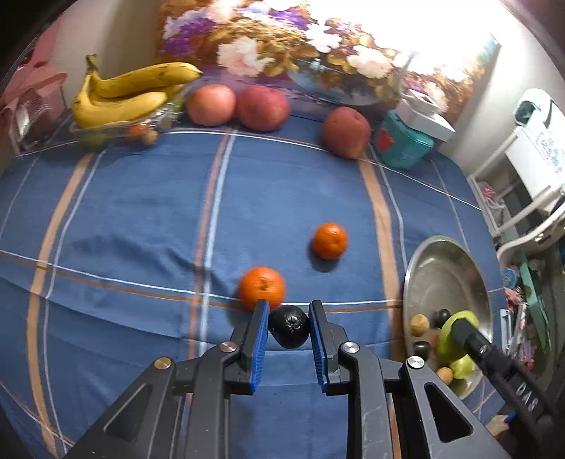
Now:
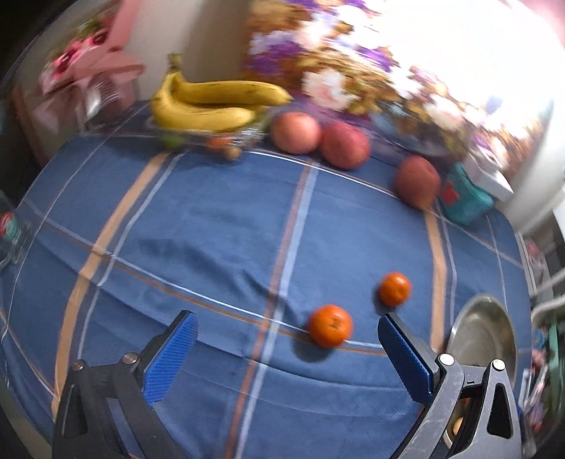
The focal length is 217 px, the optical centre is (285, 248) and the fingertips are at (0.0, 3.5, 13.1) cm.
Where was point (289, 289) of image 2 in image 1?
[213, 258]
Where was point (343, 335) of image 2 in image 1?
[274, 296]
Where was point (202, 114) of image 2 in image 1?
[118, 106]
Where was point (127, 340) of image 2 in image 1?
[79, 345]
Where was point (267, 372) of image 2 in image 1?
[207, 349]
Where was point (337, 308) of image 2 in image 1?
[265, 269]
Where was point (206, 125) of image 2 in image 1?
[122, 116]
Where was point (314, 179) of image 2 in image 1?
[231, 145]
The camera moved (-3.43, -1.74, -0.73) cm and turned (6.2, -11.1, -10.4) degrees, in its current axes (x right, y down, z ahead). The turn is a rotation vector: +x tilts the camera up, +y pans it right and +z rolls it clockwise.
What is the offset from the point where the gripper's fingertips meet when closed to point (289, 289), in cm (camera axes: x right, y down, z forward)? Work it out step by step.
Match in image 1: (213, 258)
Lens distortion: too large to triangulate
Estimated depth ≈ 21.2 cm
Right of the camera = (x - centre x) * depth / focal length = (289 - 285) * 21.2 / 217 = 0.4 cm
Down from the camera = (y - centre y) * depth / focal length = (289 - 248) * 21.2 / 217 = 4.0 cm
Offset = (right, down, depth) - fingertips = (0.4, 4.0, 21.2) - (0.0, 3.5, 13.1) = (0.4, 0.5, 8.1) cm
Would closing now pinch that exact spot? no
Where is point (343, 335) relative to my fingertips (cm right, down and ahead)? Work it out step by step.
Match in image 1: (274, 296)
Lens distortion: too large to triangulate
Estimated depth ≈ 17.2 cm
Right of the camera ≈ 5.0 cm
Down from the camera ≈ 7.5 cm
Offset = (right, down, depth) - fingertips = (5.0, 7.5, 17.2) - (0.0, 3.5, 13.1) = (5.0, 4.0, 4.1) cm
Would closing now pinch that exact spot? no
